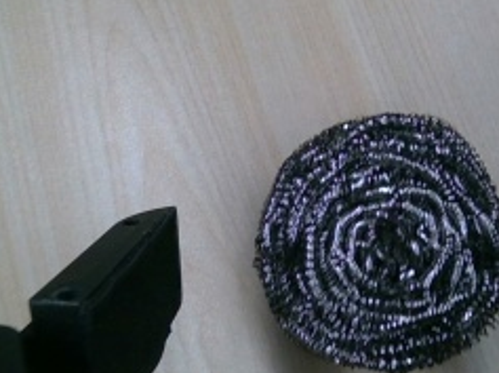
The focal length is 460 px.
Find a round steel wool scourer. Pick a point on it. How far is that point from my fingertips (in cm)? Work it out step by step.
Where the fingertips would meet: at (344, 224), depth ≈ 11.2 cm
Round steel wool scourer: at (388, 239), depth ≈ 9.6 cm
Forward = object depth - fingertip depth = 9.6 - 11.2 = -1.6 cm
Right of the fingertips ≈ 0.8 cm
Down from the fingertips ≈ 0.2 cm
Distance = sqrt(forward^2 + right^2 + down^2) = sqrt((-1.6)^2 + 0.8^2 + 0.2^2) = 1.8 cm
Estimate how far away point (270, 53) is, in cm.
14.4
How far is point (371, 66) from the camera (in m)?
0.141
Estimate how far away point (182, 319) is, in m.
0.134
